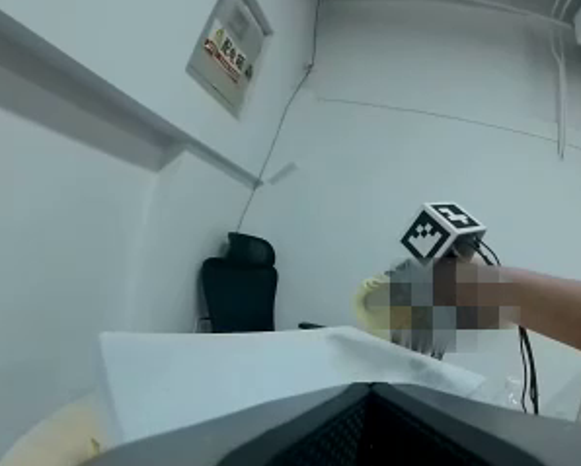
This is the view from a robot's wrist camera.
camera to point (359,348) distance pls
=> 0.5 m.
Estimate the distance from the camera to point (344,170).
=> 1.7 m.
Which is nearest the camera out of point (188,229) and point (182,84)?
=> Point (182,84).
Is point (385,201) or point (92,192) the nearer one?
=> Point (92,192).
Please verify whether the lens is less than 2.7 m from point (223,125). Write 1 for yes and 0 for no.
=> 1
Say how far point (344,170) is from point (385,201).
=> 0.3 m.
